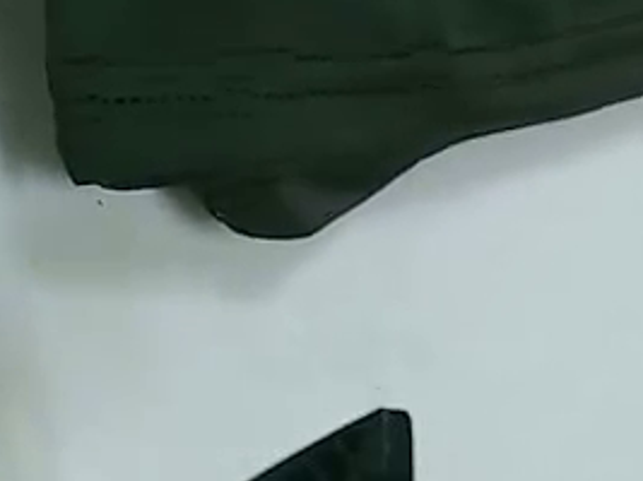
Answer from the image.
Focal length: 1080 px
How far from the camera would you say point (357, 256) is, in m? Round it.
0.23 meters
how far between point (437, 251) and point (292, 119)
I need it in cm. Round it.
5 centimeters
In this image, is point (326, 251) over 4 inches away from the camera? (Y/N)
Y
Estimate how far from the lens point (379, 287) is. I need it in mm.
228 millimeters
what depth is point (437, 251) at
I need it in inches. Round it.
9 inches
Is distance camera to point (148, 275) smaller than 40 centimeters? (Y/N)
Y
